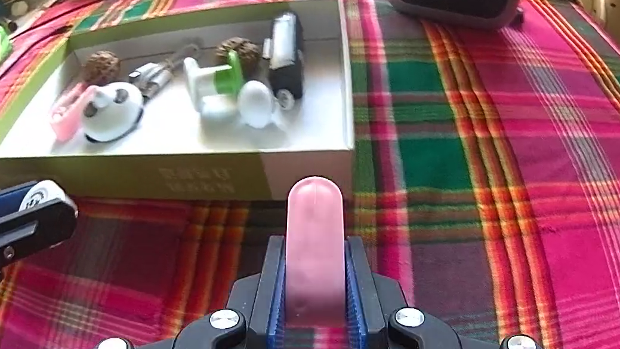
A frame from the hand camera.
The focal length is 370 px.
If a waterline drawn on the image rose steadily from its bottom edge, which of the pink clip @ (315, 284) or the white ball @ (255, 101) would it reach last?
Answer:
The white ball
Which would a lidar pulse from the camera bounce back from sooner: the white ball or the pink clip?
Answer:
The pink clip
